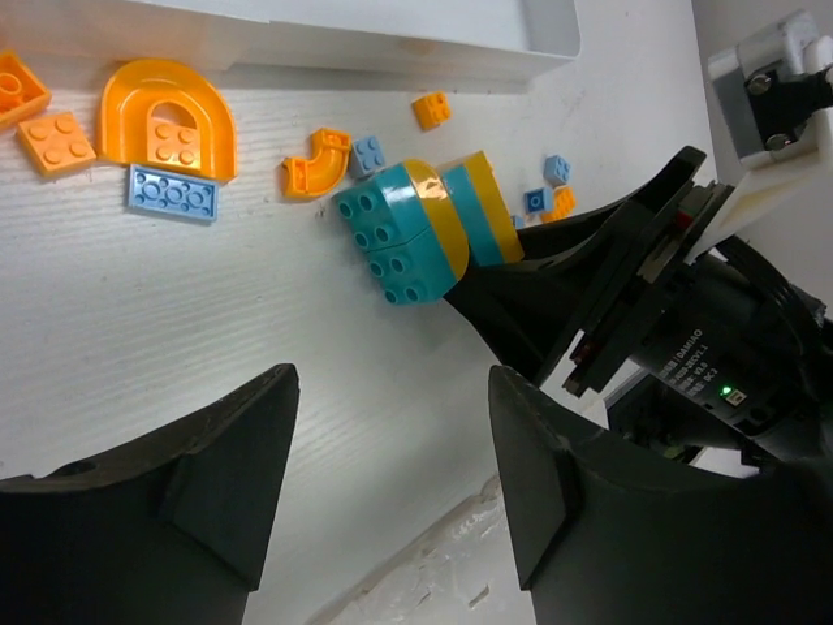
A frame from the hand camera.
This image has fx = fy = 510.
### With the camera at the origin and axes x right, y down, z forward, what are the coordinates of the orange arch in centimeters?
[-9.3, -9.0, 18.8]

